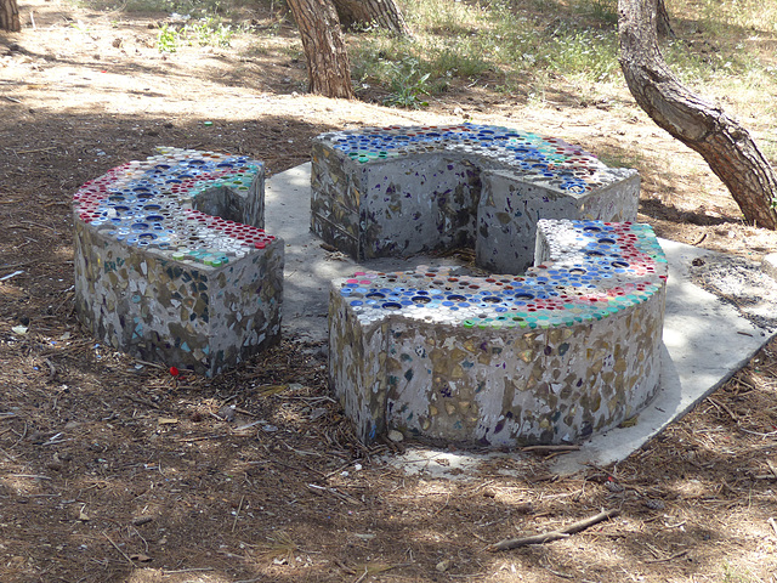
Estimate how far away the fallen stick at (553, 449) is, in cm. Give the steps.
Opposite edges: (521, 448), (579, 448)
Physical size: about 23.1 cm
Size in pixels = 579 - 521 = 58 px
Focal length: about 830 px
Depth = focal length * physical size / size in pixels = 830 * 23.1 / 58 = 330.6 cm
